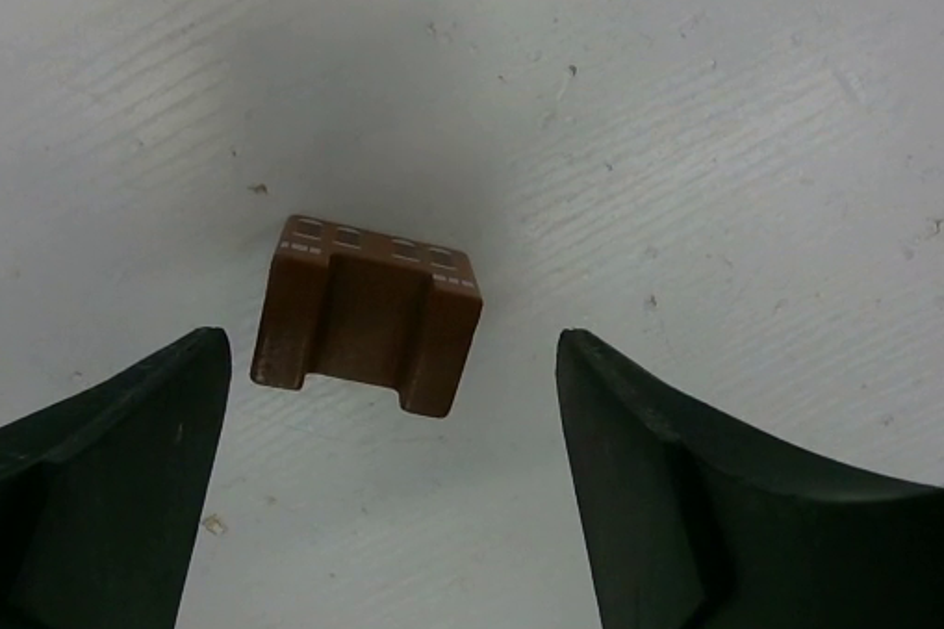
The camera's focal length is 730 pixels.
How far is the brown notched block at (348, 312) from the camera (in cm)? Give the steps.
True size ≈ 4.4 cm
Opposite edges: (265, 296), (471, 337)
Size in the image = √((471 − 265)² + (337 − 296)²) = 210 px
Depth = focal length × true size / size in the image = 730 × 4.4 / 210 = 15.3 cm
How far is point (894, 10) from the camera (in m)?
0.171
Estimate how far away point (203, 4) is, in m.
0.158
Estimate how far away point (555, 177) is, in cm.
17.9
